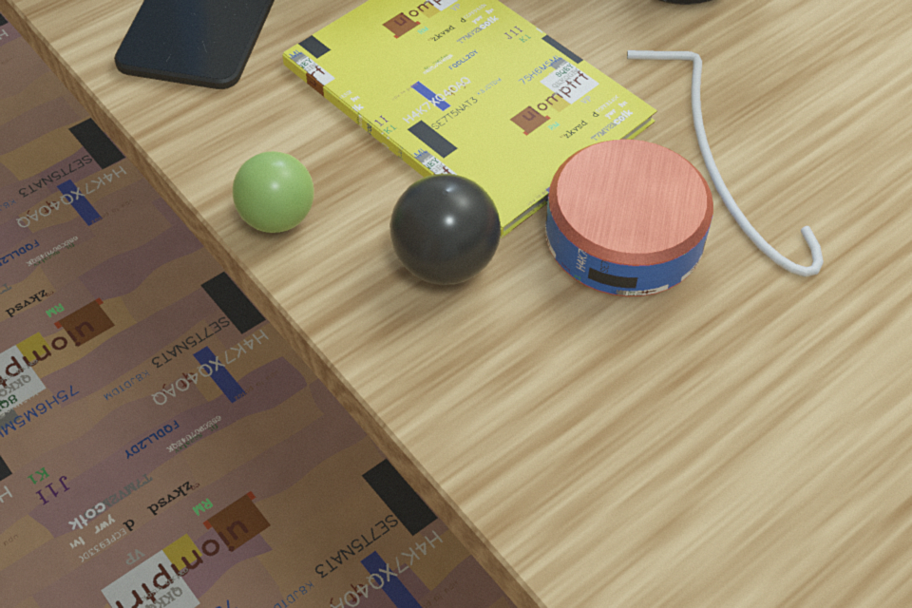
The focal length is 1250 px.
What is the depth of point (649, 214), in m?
0.636
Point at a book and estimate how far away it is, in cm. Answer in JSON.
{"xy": [467, 93], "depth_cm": 72.1}
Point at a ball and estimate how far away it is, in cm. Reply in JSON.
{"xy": [445, 229], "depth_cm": 60.9}
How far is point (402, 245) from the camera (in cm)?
62.1
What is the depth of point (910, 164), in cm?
70.4
